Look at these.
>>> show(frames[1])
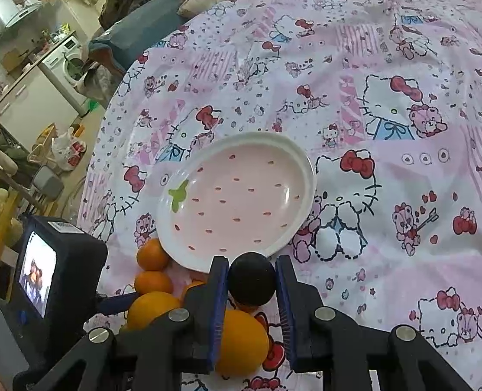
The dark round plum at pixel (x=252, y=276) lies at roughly 110 mm from the camera.
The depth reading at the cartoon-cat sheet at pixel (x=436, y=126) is 250 mm.
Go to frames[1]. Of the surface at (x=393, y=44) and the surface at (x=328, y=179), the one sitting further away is the surface at (x=393, y=44).
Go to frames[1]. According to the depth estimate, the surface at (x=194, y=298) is 90 mm from the camera.
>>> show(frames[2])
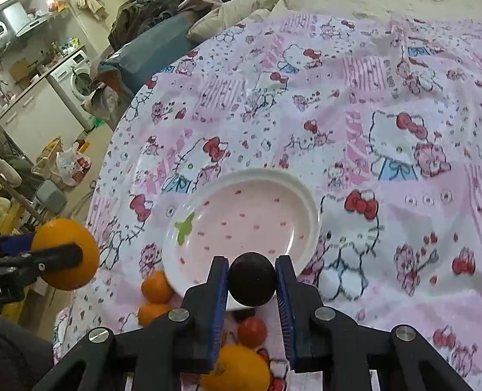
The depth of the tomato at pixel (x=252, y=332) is 227 mm.
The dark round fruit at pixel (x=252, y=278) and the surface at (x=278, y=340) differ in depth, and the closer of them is the dark round fruit at pixel (x=252, y=278).
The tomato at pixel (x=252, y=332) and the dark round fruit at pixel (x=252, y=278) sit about 149 mm from each other.
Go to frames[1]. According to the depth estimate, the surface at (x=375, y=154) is 272 mm from the camera.
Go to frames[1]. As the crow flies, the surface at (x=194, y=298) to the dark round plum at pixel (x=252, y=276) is 30 mm.
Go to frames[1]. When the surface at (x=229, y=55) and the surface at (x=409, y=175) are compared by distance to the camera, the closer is the surface at (x=409, y=175).
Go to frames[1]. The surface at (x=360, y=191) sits 259 mm from the camera.
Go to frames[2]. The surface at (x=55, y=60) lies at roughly 2052 mm from the camera.
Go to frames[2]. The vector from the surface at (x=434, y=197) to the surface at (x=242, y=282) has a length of 255 mm.
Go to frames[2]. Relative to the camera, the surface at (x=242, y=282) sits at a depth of 111 mm.
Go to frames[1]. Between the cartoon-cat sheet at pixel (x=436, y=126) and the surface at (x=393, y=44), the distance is 197 mm.
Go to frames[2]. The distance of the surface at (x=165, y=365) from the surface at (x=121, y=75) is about 621 mm.
